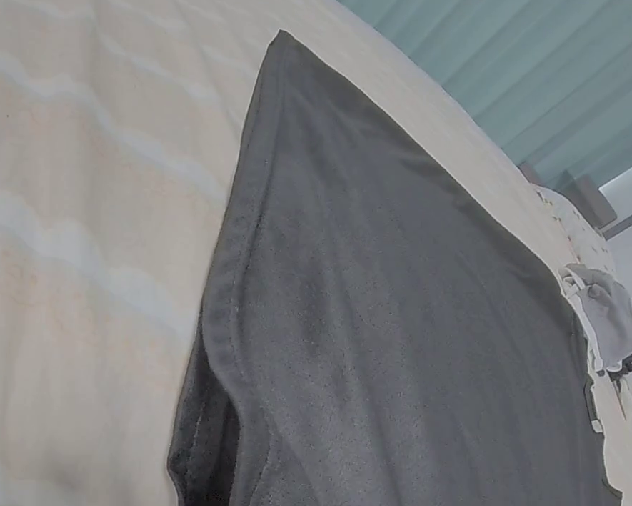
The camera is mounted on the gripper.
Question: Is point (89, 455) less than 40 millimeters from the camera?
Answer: nope

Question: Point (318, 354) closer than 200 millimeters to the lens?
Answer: yep

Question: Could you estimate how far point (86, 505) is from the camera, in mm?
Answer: Depth: 73 millimeters.

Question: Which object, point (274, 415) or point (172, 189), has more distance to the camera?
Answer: That would be point (172, 189).

